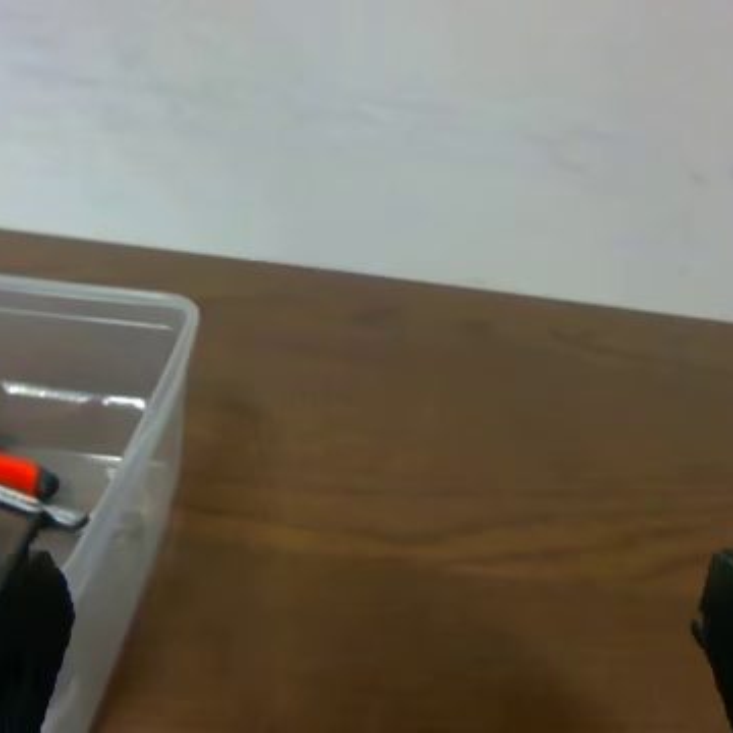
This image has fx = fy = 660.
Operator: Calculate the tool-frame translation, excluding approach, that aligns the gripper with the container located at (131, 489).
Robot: Left 0.083 metres; down 0.058 metres
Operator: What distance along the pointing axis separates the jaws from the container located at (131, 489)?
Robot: Around 0.110 metres
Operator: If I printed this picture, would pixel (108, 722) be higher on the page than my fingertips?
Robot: No
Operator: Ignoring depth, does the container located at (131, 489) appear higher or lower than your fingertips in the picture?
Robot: Higher
